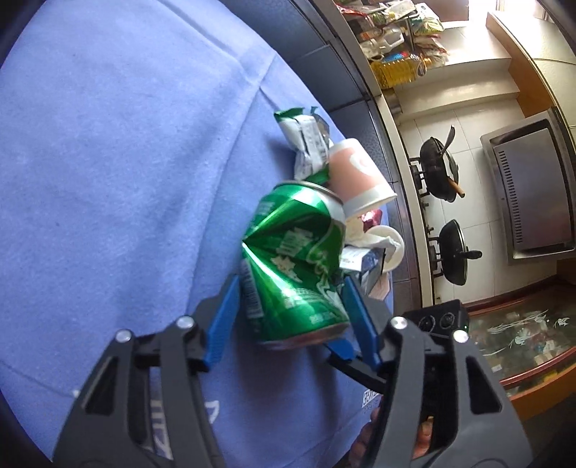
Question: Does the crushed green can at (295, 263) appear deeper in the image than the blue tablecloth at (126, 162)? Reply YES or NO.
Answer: YES

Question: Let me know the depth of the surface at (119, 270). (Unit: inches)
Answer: About 2.9 inches

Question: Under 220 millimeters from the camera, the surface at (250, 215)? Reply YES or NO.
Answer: YES

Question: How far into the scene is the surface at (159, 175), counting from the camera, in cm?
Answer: About 9.8 centimeters

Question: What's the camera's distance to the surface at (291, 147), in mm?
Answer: About 198 millimeters

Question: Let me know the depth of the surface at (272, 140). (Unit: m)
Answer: About 0.192 meters

